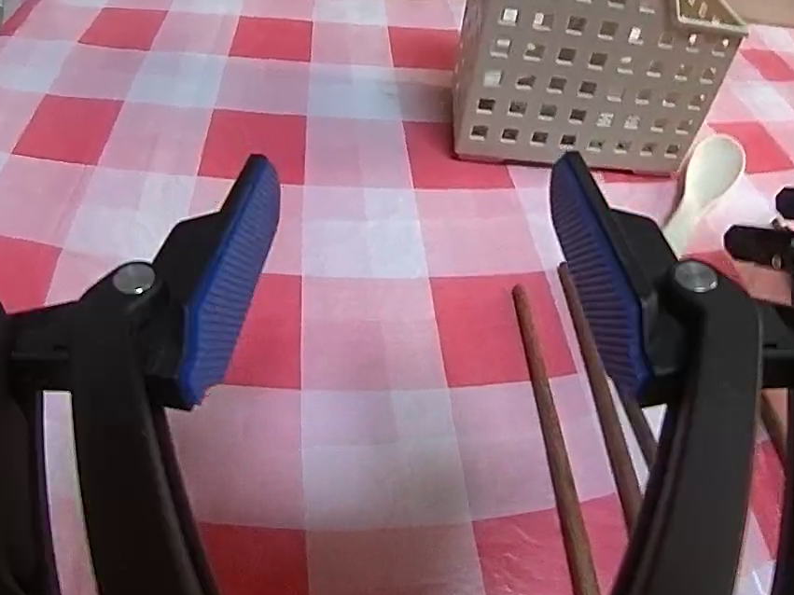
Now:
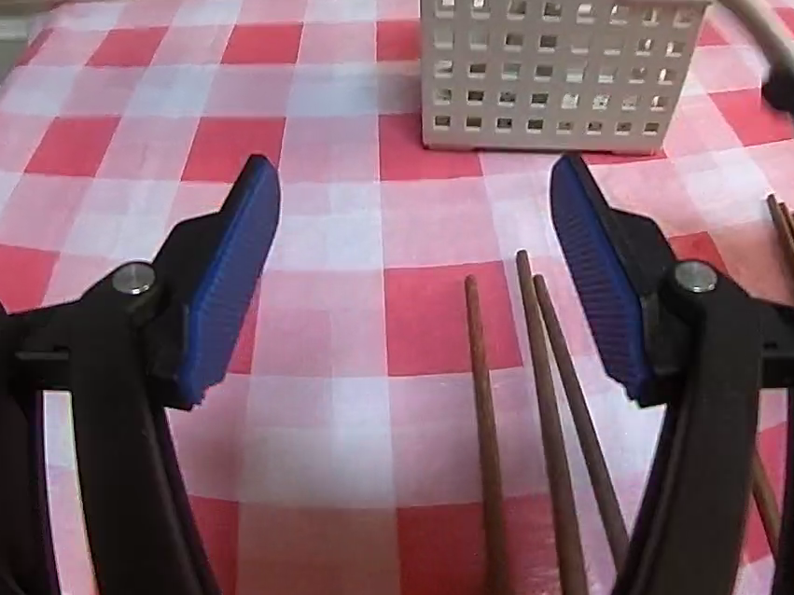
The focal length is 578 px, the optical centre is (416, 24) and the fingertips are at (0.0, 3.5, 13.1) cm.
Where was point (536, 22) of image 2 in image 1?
[590, 40]
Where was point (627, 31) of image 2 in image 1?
[671, 55]
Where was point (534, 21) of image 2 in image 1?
[589, 39]
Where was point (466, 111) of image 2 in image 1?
[505, 122]
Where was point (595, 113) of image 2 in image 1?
[626, 132]
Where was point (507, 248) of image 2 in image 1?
[544, 261]
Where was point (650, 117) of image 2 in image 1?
[674, 140]
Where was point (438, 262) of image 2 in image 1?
[469, 273]
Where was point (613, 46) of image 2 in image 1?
[655, 69]
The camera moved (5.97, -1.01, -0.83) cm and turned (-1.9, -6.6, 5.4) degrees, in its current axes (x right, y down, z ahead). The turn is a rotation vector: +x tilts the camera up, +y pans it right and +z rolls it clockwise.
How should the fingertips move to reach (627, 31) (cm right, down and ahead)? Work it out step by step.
In image 1: (671, 55)
Lens distortion: too large to triangulate
Depth ≈ 26.9 cm
Right of the camera ≈ 10.3 cm
Down from the camera ≈ 0.3 cm
Offset = (right, down, depth) - fingertips = (10.3, 0.3, 26.9) - (0.0, 3.5, 13.1) = (10.3, -3.2, 13.8) cm
Would closing now pinch that exact spot? no
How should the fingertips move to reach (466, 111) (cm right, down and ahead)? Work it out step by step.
In image 1: (505, 122)
Lens distortion: small
Without the rotation = (505, 122) rotated by (1.9, 6.6, -5.4) degrees = (582, 92)
Parallax in x = 582 - 466 = 116 px
Pixels from centre = 582 - 416 = 166 px
Depth = (focal length · move right - pixels from centre · move ahead) / parallax = (578 · 5.97 - 166 · (-0.83)) / 116 = (3450.66 - (-137.78)) / 116 = 3588.44 / 116 = 30.9 cm
Right of the camera = (x - centre x) · depth / focal length = (466 - 416) · 30.9 / 578 = 2.7 cm
Down from the camera = (y - centre y) · depth / focal length = (111 - 24) · 30.9 / 578 = 4.7 cm
Offset = (right, down, depth) - fingertips = (2.7, 4.7, 30.9) - (0.0, 3.5, 13.1) = (2.7, 1.2, 17.8) cm
Would closing now pinch that exact spot? no
